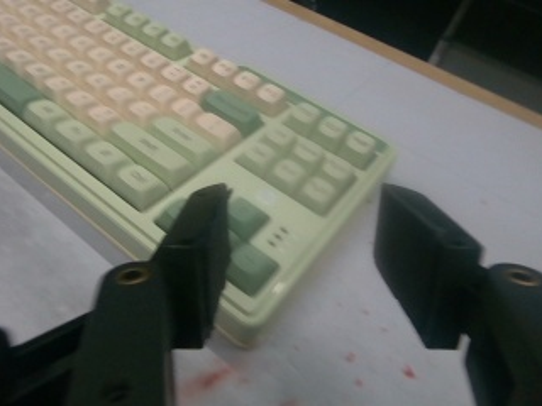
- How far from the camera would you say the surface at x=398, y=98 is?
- roughly 13.7 inches
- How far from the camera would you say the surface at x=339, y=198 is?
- roughly 7.7 inches
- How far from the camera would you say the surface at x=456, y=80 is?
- roughly 17.5 inches
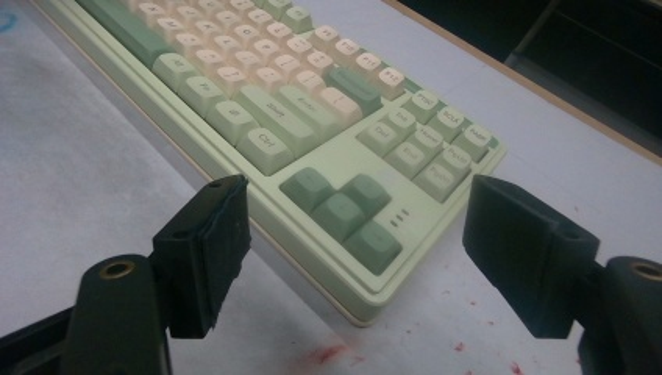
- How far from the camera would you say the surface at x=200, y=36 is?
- roughly 8.1 inches
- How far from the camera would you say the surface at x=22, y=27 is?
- roughly 8.1 inches
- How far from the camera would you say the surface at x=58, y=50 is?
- roughly 7.9 inches
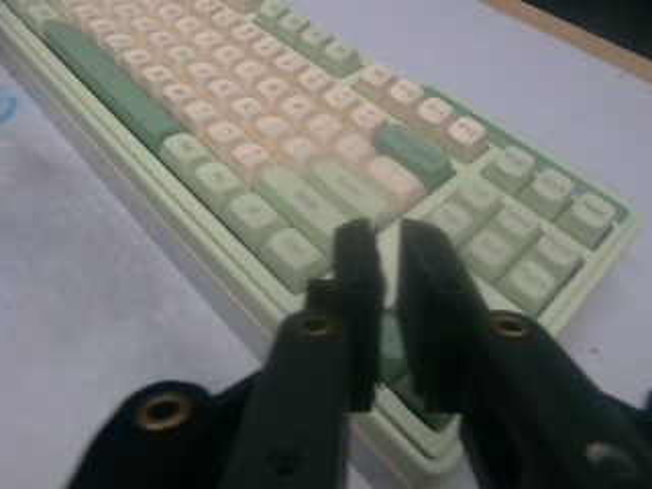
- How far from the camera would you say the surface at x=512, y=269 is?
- roughly 6.4 inches
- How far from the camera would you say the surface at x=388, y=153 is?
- roughly 7.9 inches
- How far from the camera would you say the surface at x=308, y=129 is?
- roughly 8.1 inches
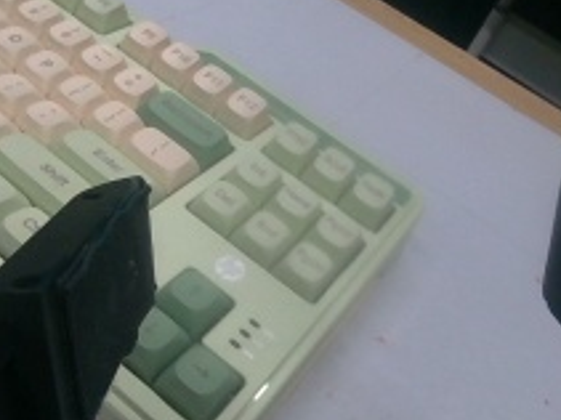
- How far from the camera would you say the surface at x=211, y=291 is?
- roughly 7.2 inches
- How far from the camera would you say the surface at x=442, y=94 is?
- roughly 15.5 inches
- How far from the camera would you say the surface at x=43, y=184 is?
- roughly 7.5 inches
